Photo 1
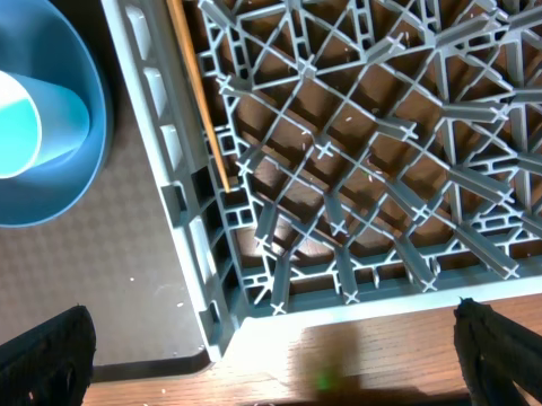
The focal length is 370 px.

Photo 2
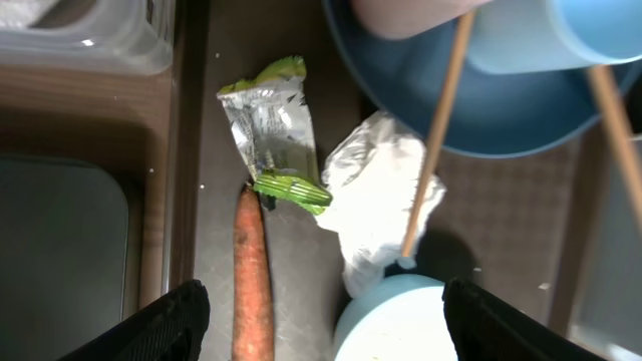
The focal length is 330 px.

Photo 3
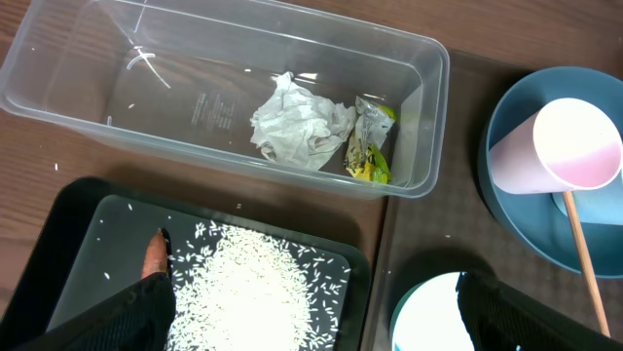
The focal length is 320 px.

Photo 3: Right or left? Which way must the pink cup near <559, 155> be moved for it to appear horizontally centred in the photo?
left
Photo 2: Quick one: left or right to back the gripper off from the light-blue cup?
left
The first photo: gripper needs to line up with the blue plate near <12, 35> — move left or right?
left
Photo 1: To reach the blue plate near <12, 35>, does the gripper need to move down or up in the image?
up
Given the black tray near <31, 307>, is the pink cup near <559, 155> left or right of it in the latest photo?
right
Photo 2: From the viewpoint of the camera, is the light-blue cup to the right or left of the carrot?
right
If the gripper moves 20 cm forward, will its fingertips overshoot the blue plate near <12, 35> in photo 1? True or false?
false
